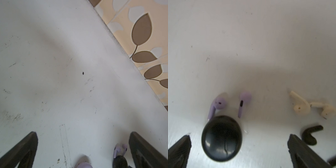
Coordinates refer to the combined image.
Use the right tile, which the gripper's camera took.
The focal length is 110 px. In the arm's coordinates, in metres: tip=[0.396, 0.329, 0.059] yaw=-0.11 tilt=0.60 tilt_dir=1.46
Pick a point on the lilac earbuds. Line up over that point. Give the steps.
Lilac earbuds: at (219, 103)
Going straight down, the gripper lands at: (238, 130)
Error right in the picture ≈ -0.024 m
Error up in the picture ≈ 0.028 m
Picture right, in the arm's axes = (cos(yaw), sin(yaw)) = (cos(-0.11), sin(-0.11)) = (0.994, -0.110)
Picture up, in the arm's axes = (-sin(yaw), cos(yaw)) = (0.110, 0.994)
Move = error right * picture right + error up * picture up = -0.024 * (0.994, -0.110) + 0.028 * (0.110, 0.994) = (-0.021, 0.030) m
Goal = tip + move = (0.396, 0.329) + (-0.021, 0.030) = (0.375, 0.359) m
Distance to move = sqrt((-0.021)^2 + 0.030^2) = 0.037 m
Already lined up (within 0.02 m)? 0.037 >= 0.02, so no
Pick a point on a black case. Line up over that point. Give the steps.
Black case: at (221, 139)
Going straight down, the gripper lands at: (238, 130)
Error right in the picture ≈ -0.018 m
Error up in the picture ≈ -0.009 m
Picture right, in the arm's axes = (cos(yaw), sin(yaw)) = (cos(-0.11), sin(-0.11)) = (0.994, -0.110)
Picture up, in the arm's axes = (-sin(yaw), cos(yaw)) = (0.110, 0.994)
Move = error right * picture right + error up * picture up = -0.018 * (0.994, -0.110) + (-0.009) * (0.110, 0.994) = (-0.019, -0.007) m
Goal = tip + move = (0.396, 0.329) + (-0.019, -0.007) = (0.377, 0.322) m
Distance to move = sqrt((-0.019)^2 + (-0.007)^2) = 0.02025 m
Already lined up (within 0.02 m)? 0.02025 >= 0.02, so no
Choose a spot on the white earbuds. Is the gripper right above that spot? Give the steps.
White earbuds: at (299, 106)
Going straight down, the gripper lands at: (238, 130)
Error right in the picture ≈ 0.078 m
Error up in the picture ≈ 0.025 m
Picture right, in the arm's axes = (cos(yaw), sin(yaw)) = (cos(-0.11), sin(-0.11)) = (0.994, -0.110)
Picture up, in the arm's axes = (-sin(yaw), cos(yaw)) = (0.110, 0.994)
Move = error right * picture right + error up * picture up = 0.078 * (0.994, -0.110) + 0.025 * (0.110, 0.994) = (0.080, 0.016) m
Goal = tip + move = (0.396, 0.329) + (0.080, 0.016) = (0.476, 0.345) m
Distance to move = sqrt(0.080^2 + 0.016^2) = 0.082 m
Lined up (within 0.02 m)? 0.082 >= 0.02, so no
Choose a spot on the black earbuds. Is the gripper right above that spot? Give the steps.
Black earbuds: at (309, 136)
Going straight down, the gripper lands at: (238, 130)
Error right in the picture ≈ 0.089 m
Error up in the picture ≈ -0.009 m
Picture right, in the arm's axes = (cos(yaw), sin(yaw)) = (cos(-0.11), sin(-0.11)) = (0.994, -0.110)
Picture up, in the arm's axes = (-sin(yaw), cos(yaw)) = (0.110, 0.994)
Move = error right * picture right + error up * picture up = 0.089 * (0.994, -0.110) + (-0.009) * (0.110, 0.994) = (0.087, -0.019) m
Goal = tip + move = (0.396, 0.329) + (0.087, -0.019) = (0.483, 0.310) m
Distance to move = sqrt(0.087^2 + (-0.019)^2) = 0.089 m
Lined up (within 0.02 m)? 0.089 >= 0.02, so no
